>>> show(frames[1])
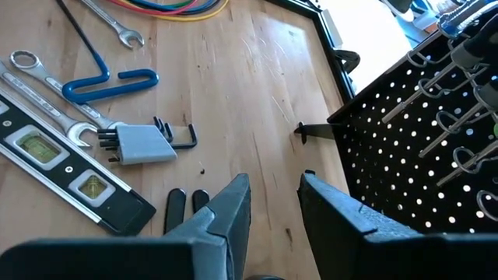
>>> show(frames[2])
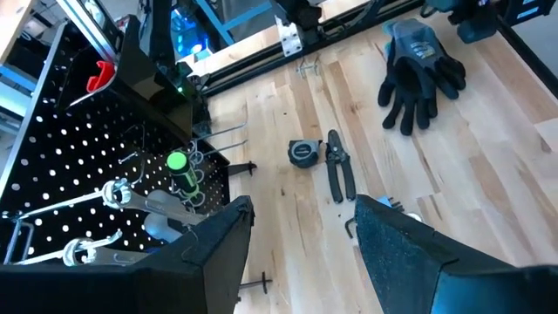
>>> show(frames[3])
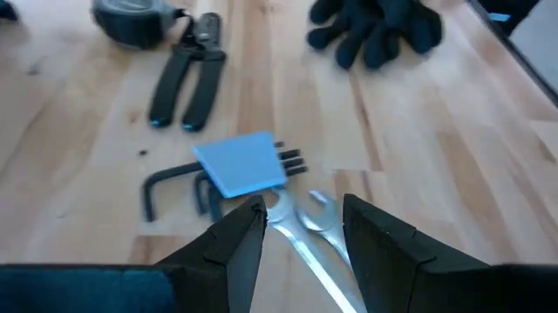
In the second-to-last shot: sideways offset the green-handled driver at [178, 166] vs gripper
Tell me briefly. Best guess: 127 mm to the left.
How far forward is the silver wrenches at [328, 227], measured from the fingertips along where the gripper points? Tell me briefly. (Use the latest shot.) Approximately 64 mm.
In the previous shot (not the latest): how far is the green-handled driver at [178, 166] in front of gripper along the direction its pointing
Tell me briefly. 200 mm along the approach axis.
